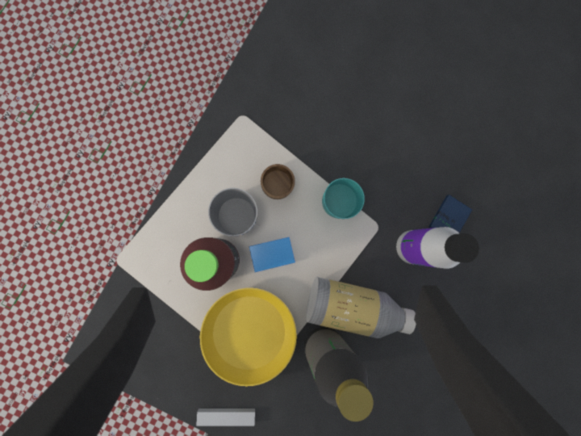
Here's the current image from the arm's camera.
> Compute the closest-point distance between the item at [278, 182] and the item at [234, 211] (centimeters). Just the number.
2
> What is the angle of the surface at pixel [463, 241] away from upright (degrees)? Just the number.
90
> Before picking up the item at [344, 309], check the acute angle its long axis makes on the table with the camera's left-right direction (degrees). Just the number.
13
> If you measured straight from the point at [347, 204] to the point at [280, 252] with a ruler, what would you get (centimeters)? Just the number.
11
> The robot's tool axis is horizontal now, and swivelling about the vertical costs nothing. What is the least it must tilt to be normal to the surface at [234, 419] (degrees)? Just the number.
90
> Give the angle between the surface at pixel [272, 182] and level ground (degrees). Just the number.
0
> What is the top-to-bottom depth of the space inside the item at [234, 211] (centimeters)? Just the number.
5
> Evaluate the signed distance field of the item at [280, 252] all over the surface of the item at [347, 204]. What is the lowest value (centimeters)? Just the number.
6
